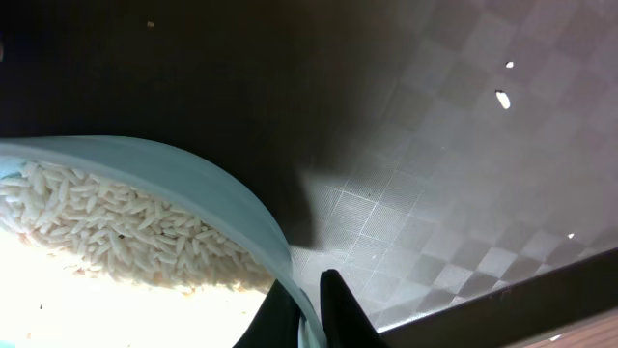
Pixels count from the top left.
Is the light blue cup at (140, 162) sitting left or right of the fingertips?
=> left
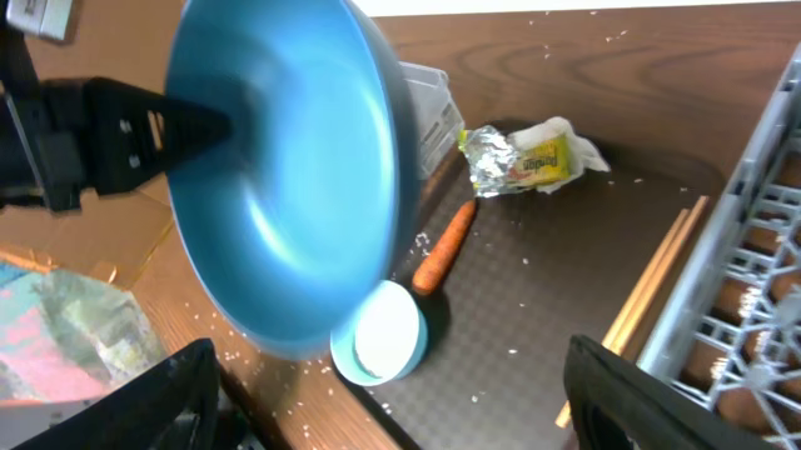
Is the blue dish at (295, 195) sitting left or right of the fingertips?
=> left
